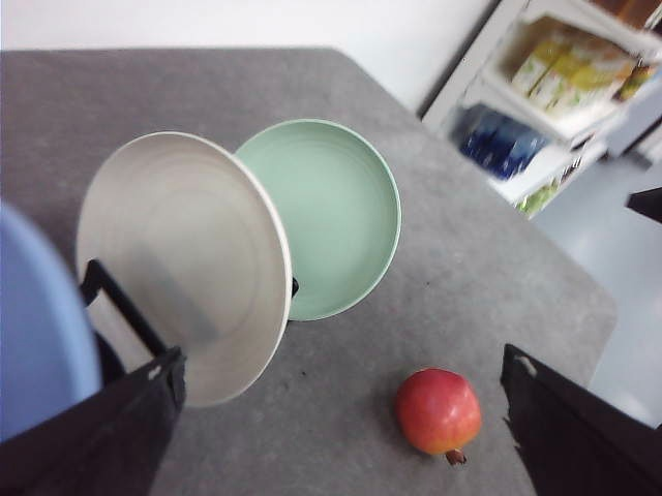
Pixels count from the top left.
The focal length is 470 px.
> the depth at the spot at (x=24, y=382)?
~281 millimeters
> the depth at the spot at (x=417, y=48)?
~1304 millimeters
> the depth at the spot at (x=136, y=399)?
~96 millimeters
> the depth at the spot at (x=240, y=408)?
~425 millimeters
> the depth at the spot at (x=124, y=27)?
~692 millimeters
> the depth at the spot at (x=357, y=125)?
~862 millimeters
